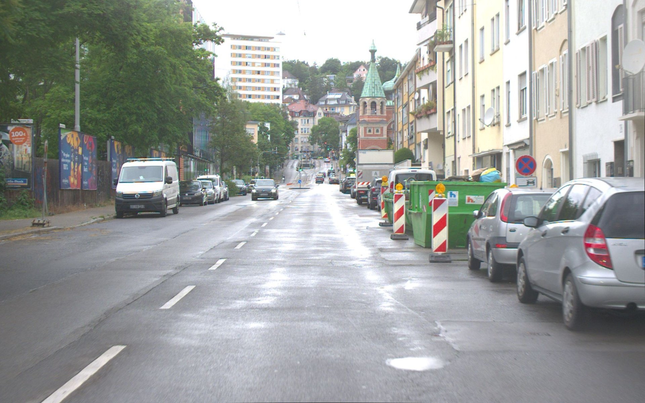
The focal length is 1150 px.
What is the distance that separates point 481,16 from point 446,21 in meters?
17.3

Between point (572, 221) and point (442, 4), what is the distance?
66.9 metres

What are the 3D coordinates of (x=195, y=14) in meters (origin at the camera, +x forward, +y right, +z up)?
(67.03, -7.30, 10.60)

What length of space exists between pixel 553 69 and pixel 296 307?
28.1 m

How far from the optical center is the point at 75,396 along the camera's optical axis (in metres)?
8.20

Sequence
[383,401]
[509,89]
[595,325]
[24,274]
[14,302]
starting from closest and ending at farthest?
1. [383,401]
2. [595,325]
3. [14,302]
4. [24,274]
5. [509,89]

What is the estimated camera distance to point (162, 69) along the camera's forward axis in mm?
64711

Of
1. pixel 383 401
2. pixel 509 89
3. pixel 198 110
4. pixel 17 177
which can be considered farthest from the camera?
pixel 198 110

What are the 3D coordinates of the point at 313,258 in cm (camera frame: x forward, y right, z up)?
(2086, -12, -111)

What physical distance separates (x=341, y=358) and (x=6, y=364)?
2.83 meters

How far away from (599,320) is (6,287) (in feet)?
27.5

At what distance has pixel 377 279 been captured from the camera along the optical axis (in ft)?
57.4

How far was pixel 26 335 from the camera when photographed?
36.7 ft

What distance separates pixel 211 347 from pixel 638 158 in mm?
19490

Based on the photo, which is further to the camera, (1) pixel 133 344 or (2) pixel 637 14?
(2) pixel 637 14

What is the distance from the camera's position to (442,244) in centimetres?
2135

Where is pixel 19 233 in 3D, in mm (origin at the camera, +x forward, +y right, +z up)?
(29233, -7628, -916)

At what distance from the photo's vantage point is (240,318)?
1258cm

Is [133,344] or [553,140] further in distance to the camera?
[553,140]

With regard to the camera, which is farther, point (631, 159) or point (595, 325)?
point (631, 159)

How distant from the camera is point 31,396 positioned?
816 cm

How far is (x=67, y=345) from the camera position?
422 inches

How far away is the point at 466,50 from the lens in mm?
60295
